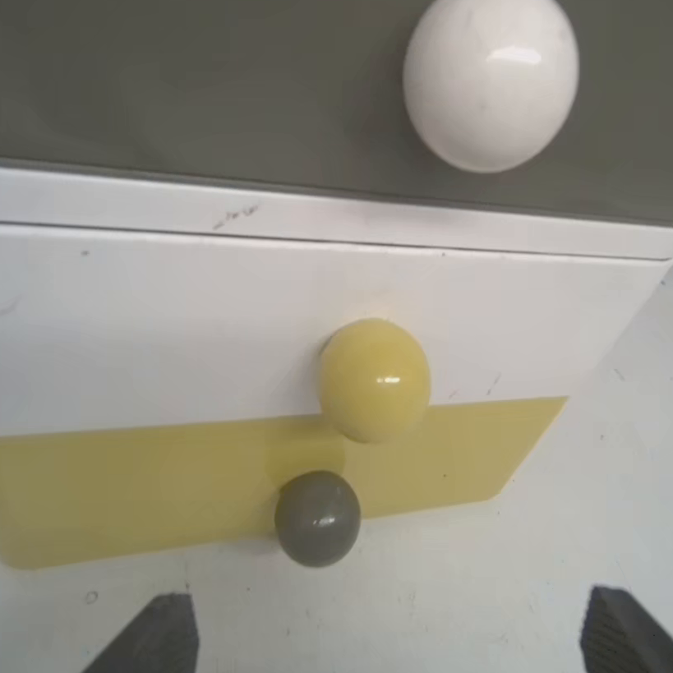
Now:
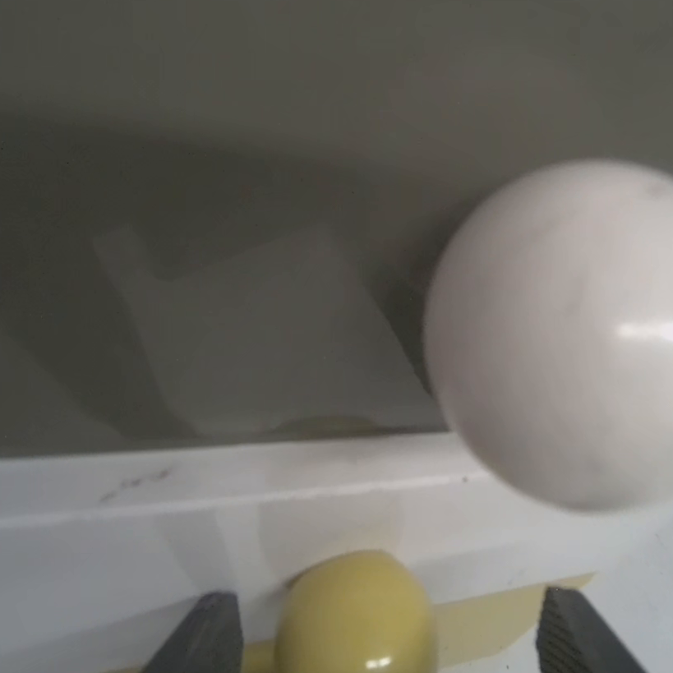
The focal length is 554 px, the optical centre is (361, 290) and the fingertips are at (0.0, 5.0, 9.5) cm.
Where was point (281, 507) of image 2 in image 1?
[321, 258]
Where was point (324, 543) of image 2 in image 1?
[349, 304]
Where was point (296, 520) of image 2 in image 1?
[331, 273]
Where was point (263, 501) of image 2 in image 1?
[310, 249]
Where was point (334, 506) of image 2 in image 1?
[356, 264]
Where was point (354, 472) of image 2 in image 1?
[368, 233]
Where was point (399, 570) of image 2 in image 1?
[402, 330]
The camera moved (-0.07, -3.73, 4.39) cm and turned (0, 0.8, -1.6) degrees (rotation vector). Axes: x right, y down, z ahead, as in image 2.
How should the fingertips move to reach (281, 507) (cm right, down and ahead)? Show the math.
Match in image 1: (321, 258)
Lens distortion: small
Without the rotation = (321, 258) rotated by (0, -0.8, 1.6) degrees = (314, 257)
Parallax in y = 257 - 507 = -250 px
Pixels from centre = 257 - 290 = -33 px
Depth = (focal length * move down - pixels from centre * move ahead) / parallax = (554 * (-3.73) - (-33) * 4.39) / (-250) = (-2066.42 - (-144.87)) / (-250) = -1921.55 / (-250) = 7.7 cm
Right of the camera: about -1.1 cm
Down from the camera: about 2.8 cm
Offset = (right, down, depth) - fingertips = (-1.1, 2.8, 7.7) - (0.0, 5.0, 9.5) = (-1.1, -2.2, -1.8) cm
Between the fingers? no
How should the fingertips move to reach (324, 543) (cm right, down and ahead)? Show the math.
Match in image 1: (349, 304)
Lens distortion: small
Without the rotation = (349, 304) rotated by (0, -0.8, 1.6) degrees = (341, 304)
Parallax in y = 304 - 543 = -239 px
Pixels from centre = 304 - 290 = 14 px
Depth = (focal length * move down - pixels from centre * move ahead) / parallax = (554 * (-3.73) - 14 * 4.39) / (-239) = (-2066.42 - 61.46) / (-239) = -2127.88 / (-239) = 8.9 cm
Right of the camera: about -0.6 cm
Down from the camera: about 3.8 cm
Offset = (right, down, depth) - fingertips = (-0.6, 3.8, 8.9) - (0.0, 5.0, 9.5) = (-0.6, -1.2, -0.6) cm
Between the fingers? maybe
